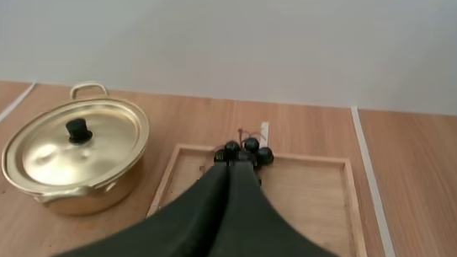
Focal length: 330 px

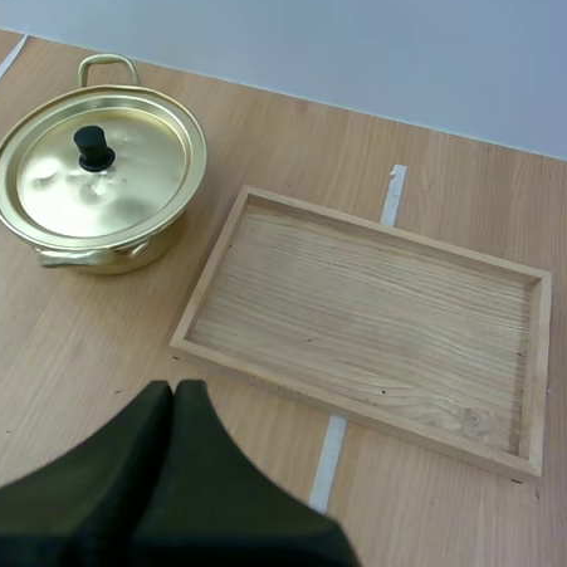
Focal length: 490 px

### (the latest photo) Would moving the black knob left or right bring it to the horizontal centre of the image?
right

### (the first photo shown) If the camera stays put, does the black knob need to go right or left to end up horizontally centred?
right

